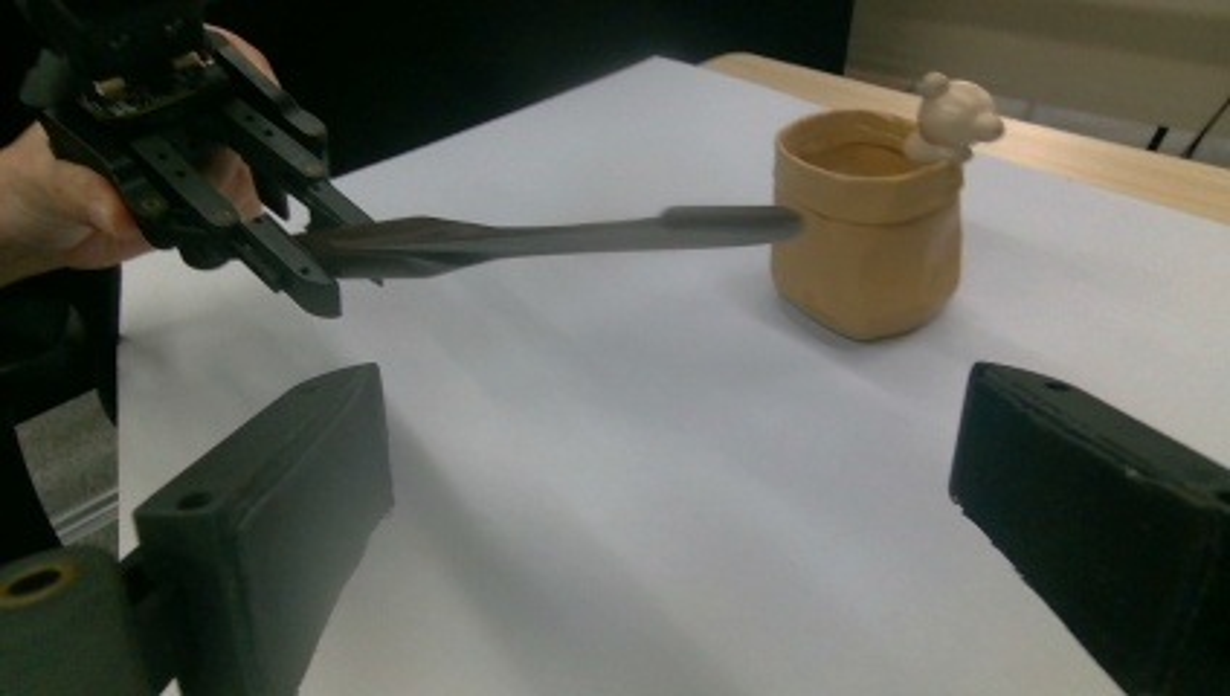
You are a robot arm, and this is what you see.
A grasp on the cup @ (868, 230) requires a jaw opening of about 0.06 m.
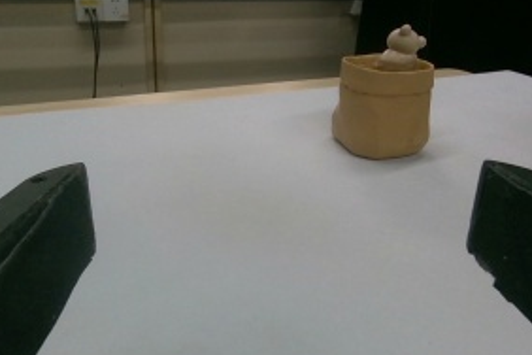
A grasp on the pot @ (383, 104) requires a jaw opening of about 0.08 m.
